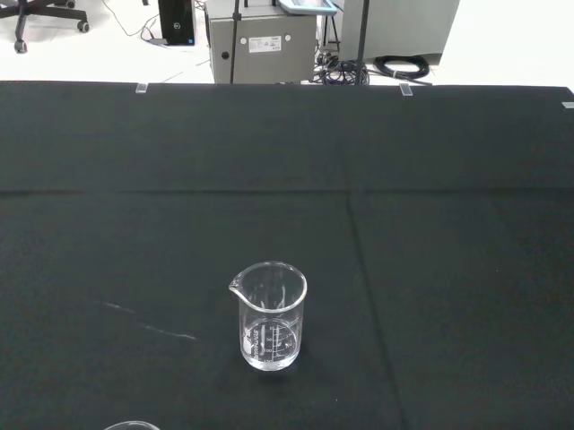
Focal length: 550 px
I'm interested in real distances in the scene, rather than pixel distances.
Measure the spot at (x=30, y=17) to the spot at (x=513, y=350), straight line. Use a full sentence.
The direct distance between the spot at (x=30, y=17) and the spot at (x=513, y=350) works out to 3081 mm.
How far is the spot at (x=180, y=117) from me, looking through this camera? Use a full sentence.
The camera is separated from the spot at (x=180, y=117) by 949 mm.
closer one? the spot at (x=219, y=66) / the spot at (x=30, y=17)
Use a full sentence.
Depth-wise, of the spot at (x=219, y=66) and the spot at (x=30, y=17), the nearer is the spot at (x=219, y=66).
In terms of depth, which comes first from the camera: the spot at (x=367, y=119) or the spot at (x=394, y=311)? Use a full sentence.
Looking at the spot at (x=367, y=119) and the spot at (x=394, y=311), what sits nearer the lens is the spot at (x=394, y=311).
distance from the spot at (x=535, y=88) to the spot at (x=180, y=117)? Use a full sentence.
The real-world distance between the spot at (x=535, y=88) and the spot at (x=180, y=117) is approximately 696 mm.
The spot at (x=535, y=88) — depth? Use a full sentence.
From the viewpoint of this photo, the spot at (x=535, y=88) is 1096 mm away.
